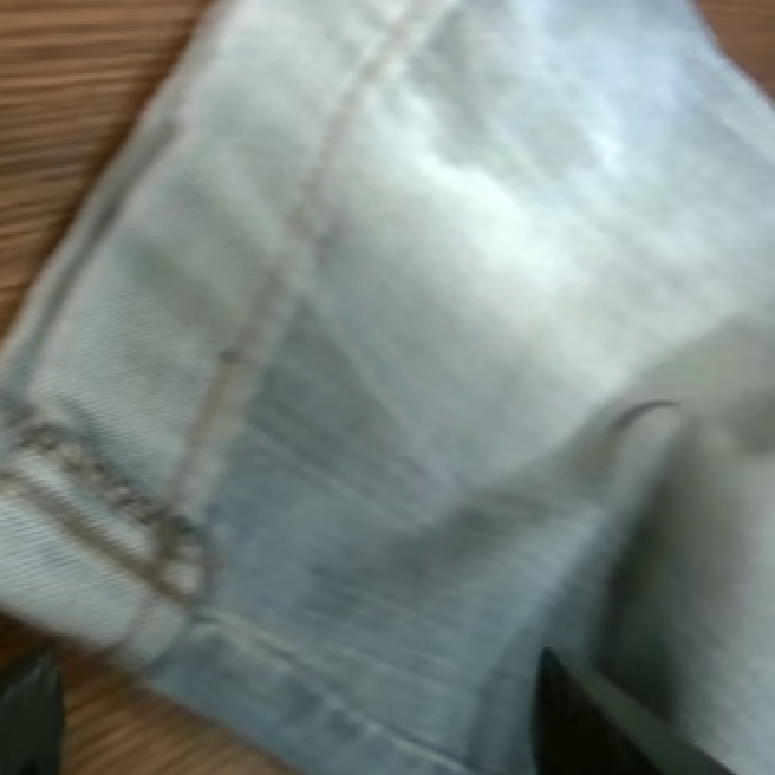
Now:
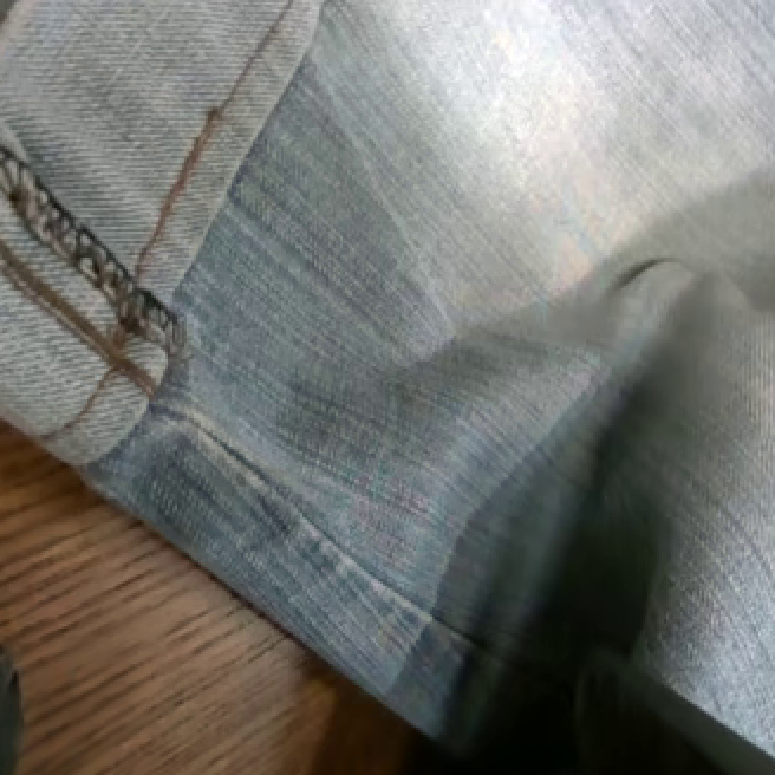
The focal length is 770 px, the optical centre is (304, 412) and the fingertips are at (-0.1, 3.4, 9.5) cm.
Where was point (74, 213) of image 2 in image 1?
[117, 463]
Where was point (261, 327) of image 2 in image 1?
[282, 523]
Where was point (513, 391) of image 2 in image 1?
[517, 548]
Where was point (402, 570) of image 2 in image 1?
[428, 726]
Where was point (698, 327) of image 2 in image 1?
[691, 465]
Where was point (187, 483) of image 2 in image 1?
[223, 675]
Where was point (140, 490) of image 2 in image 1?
[184, 685]
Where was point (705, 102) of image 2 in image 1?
[674, 264]
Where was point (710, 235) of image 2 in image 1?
[695, 376]
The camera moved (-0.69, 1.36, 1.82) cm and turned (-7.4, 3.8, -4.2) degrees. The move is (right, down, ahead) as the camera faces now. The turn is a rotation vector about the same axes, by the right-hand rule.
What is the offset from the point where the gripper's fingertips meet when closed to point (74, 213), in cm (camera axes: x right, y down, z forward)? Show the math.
Match in image 1: (117, 463)
Lens distortion: small
Corrected for the turn = (117, 463) rotated by (7.4, -3.8, 4.2) degrees = (62, 347)
Parallax in y = 347 − 213 = 134 px
Pixels from centre = 347 − 412 = -65 px
Depth = (focal length × move down − pixels from centre × move ahead) / parallax = (770 × 1.36 − (-65) × 1.82) / 134 = (1047.2 − (-118.3)) / 134 = 1165.5 / 134 = 8.7 cm
Right of the camera = (x − centre x) × depth / focal length = (74 − 304) × 8.7 / 770 = -2.6 cm
Down from the camera = (y − centre y) × depth / focal length = (213 − 412) × 8.7 / 770 = -2.2 cm
From the fingertips = (right, down, depth) − fingertips = (-2.6, -2.2, 8.7) − (-0.1, 3.4, 9.5) = (-2.5, -5.6, -0.8) cm
If I closed now, would that point be between the fingertips? no
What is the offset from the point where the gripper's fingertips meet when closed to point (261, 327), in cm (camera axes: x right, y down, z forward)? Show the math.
Match in image 1: (282, 523)
Lens distortion: small
Corrected for the turn = (282, 523) rotated by (7.4, -3.8, 4.2) degrees = (227, 419)
Parallax in y = 419 − 327 = 92 px
Pixels from centre = 419 − 412 = 7 px
Depth = (focal length × move down − pixels from centre × move ahead) / parallax = (770 × 1.36 − 7 × 1.82) / 92 = (1047.2 − 12.74) / 92 = 1034.46 / 92 = 11.2 cm
Right of the camera = (x − centre x) × depth / focal length = (261 − 304) × 11.2 / 770 = -0.6 cm
Down from the camera = (y − centre y) × depth / focal length = (327 − 412) × 11.2 / 770 = -1.2 cm
From the fingertips = (right, down, depth) − fingertips = (-0.6, -1.2, 11.2) − (-0.1, 3.4, 9.5) = (-0.5, -4.6, 1.7) cm
If I closed now, would that point be between the fingertips? no
